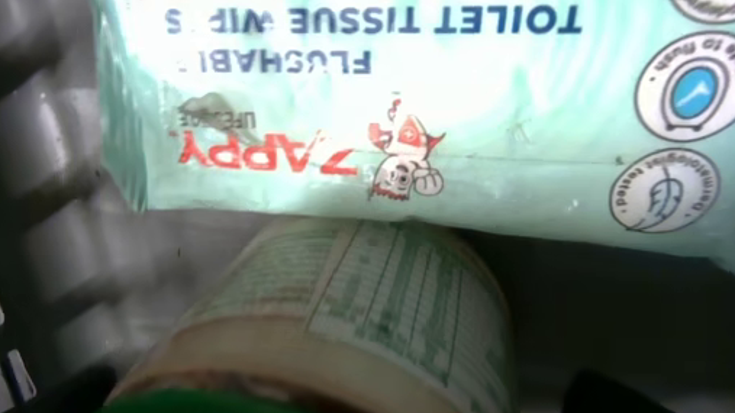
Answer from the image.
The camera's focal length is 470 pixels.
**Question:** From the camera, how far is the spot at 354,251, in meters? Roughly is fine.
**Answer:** 0.08

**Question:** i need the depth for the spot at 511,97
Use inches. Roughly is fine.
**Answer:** 3

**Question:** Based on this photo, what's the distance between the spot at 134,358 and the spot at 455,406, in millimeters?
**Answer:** 128

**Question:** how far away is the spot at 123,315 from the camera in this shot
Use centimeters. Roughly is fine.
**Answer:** 14

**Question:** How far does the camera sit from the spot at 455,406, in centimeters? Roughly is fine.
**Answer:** 6

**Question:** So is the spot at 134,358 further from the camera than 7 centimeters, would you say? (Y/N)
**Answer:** Y

